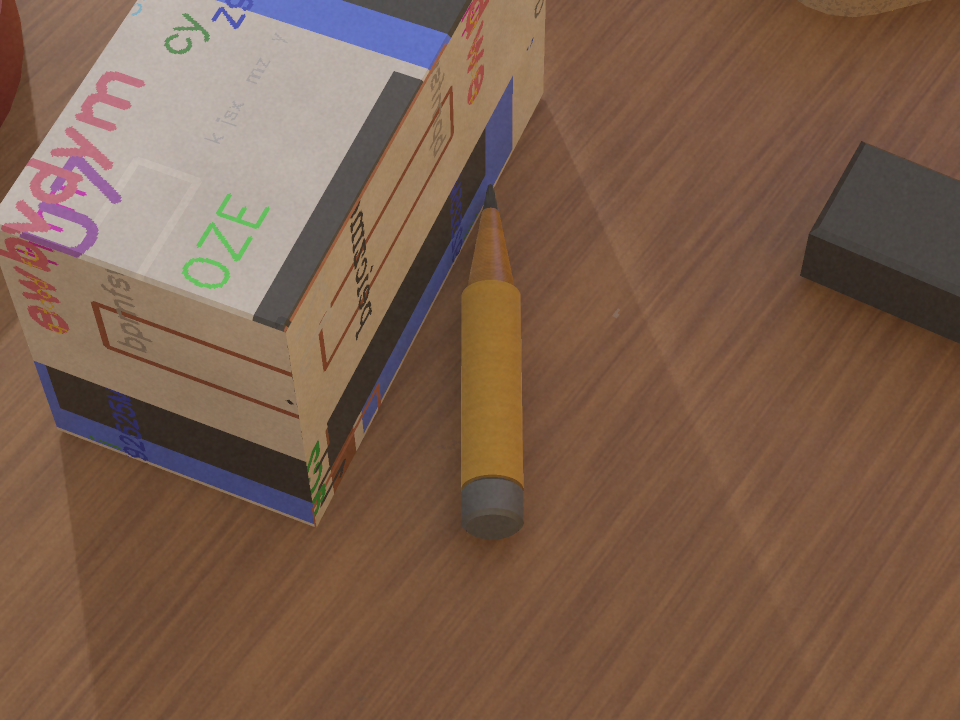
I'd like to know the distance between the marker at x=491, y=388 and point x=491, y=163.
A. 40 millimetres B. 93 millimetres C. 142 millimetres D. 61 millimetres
D. 61 millimetres
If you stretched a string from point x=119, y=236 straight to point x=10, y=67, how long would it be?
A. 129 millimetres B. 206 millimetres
A. 129 millimetres
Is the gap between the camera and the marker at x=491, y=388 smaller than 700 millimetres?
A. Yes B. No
A. Yes
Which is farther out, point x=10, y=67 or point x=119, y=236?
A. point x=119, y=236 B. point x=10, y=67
B. point x=10, y=67
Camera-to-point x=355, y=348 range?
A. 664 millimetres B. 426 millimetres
B. 426 millimetres
